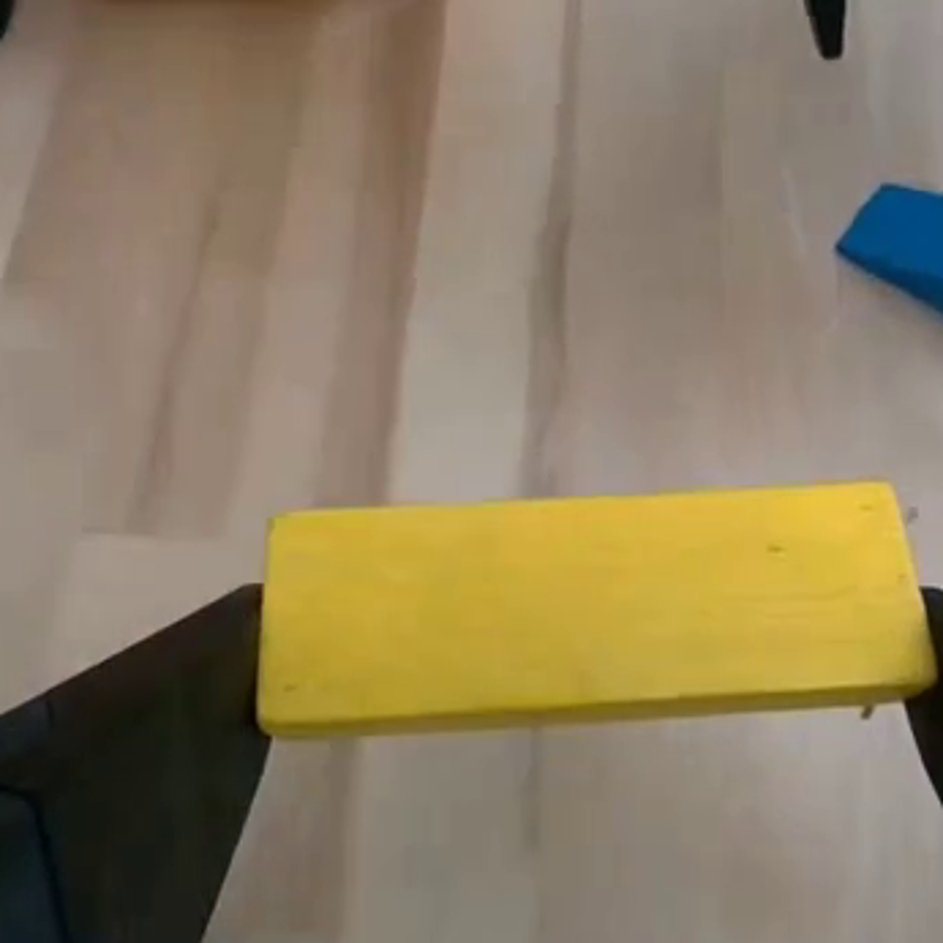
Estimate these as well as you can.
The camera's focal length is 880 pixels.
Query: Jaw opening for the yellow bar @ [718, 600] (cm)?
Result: 2.4
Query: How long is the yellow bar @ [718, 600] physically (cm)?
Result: 7.3
